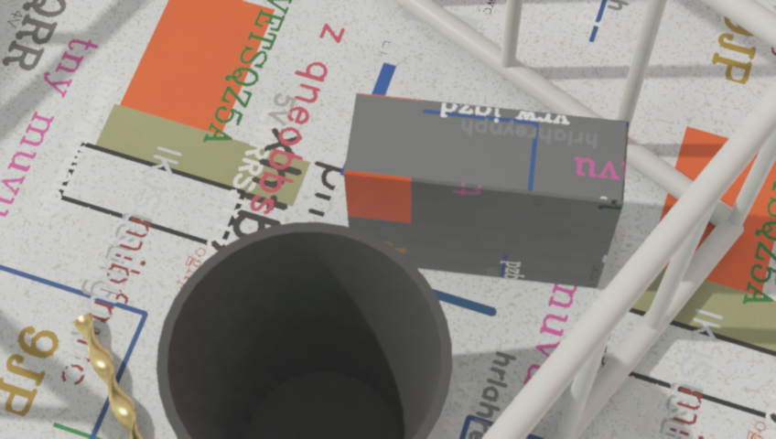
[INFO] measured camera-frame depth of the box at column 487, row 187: 443mm.
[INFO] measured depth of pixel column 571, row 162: 445mm.
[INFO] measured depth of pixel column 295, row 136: 529mm.
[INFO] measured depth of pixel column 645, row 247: 378mm.
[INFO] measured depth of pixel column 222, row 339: 437mm.
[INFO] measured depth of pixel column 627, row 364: 483mm.
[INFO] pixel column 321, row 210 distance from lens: 517mm.
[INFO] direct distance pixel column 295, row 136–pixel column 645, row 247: 185mm.
